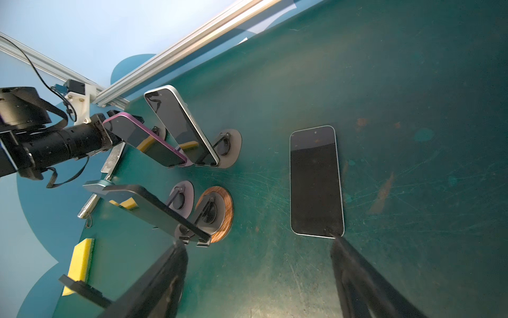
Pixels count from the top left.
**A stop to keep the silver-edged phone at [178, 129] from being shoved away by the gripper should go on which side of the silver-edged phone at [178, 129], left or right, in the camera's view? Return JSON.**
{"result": "left"}

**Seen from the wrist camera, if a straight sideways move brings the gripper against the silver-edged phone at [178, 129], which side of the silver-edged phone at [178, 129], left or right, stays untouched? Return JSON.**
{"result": "left"}

